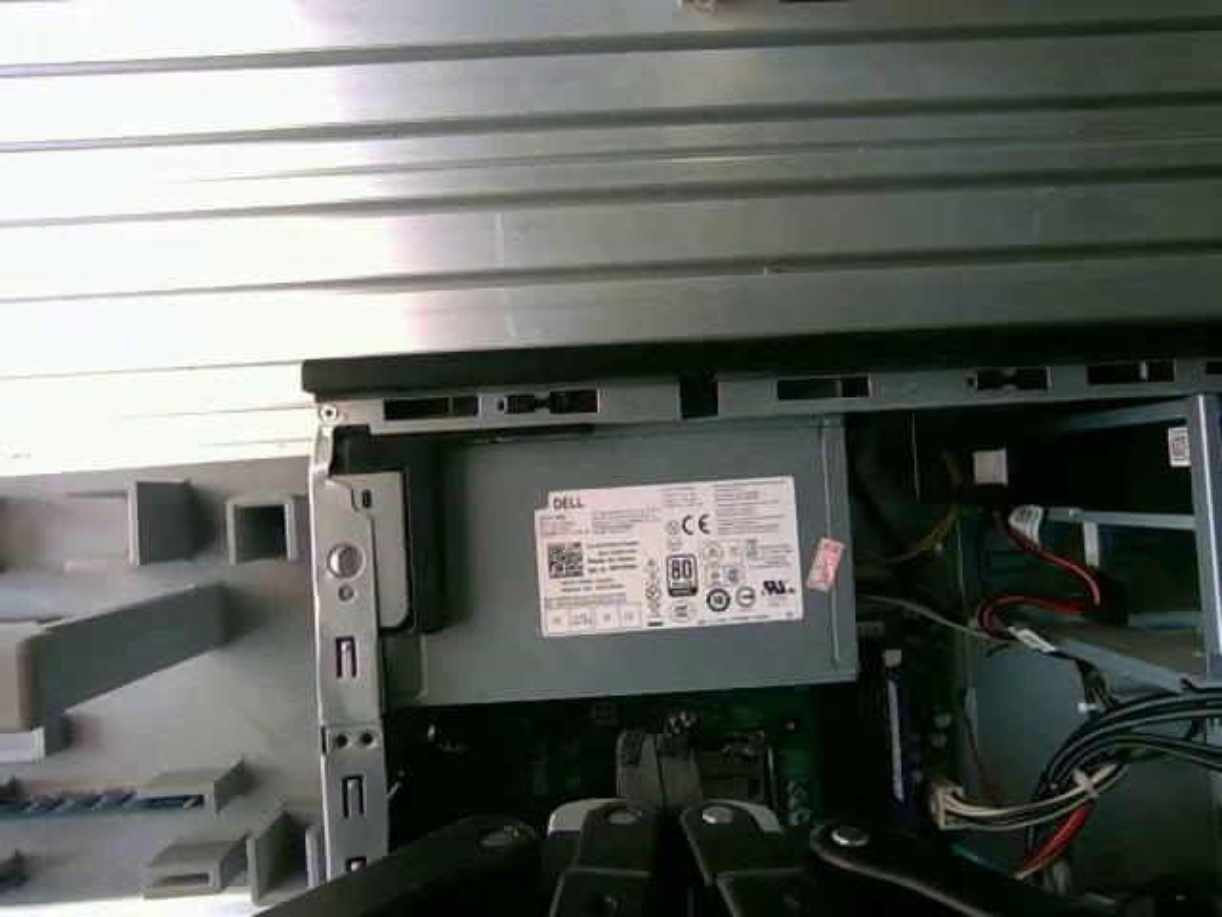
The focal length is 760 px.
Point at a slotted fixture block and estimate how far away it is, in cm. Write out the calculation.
Location: (159, 514)
Endpoints: (127, 488), (132, 566)
Span in the image = √((132 - 127)² + (566 - 488)²) = 78 px
True span ≈ 3.5 cm
Depth = focal length · true span / span in the image = 760 · 3.5 / 78 = 34.1 cm
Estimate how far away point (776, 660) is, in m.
0.223
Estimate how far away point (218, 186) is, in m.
0.381
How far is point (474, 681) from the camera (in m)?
0.221
